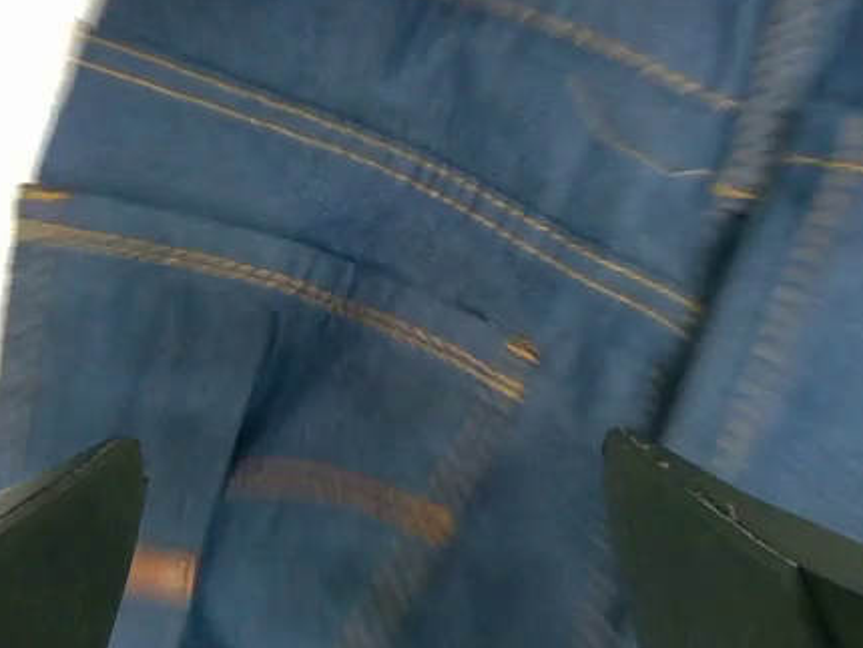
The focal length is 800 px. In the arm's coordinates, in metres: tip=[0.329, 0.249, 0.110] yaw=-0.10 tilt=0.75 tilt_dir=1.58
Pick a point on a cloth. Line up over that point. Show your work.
Cloth: at (456, 171)
Where the gripper would land: (403, 391)
Error right in the picture ≈ 0.015 m
Error up in the picture ≈ 0.056 m
Picture right, in the arm's axes = (cos(yaw), sin(yaw)) = (cos(-0.10), sin(-0.10)) = (0.995, -0.100)
Picture up, in the arm's axes = (-sin(yaw), cos(yaw)) = (0.100, 0.995)
Move = error right × picture right + error up × picture up = 0.015 × (0.995, -0.100) + 0.056 × (0.100, 0.995) = (0.021, 0.054) m
Target = tip + move = (0.329, 0.249) + (0.021, 0.054) = (0.350, 0.303) m
Length of the move = √(0.021² + 0.054²) = 0.058 m
Lined up already (within 0.02 m)? 0.058 ≥ 0.02, so no
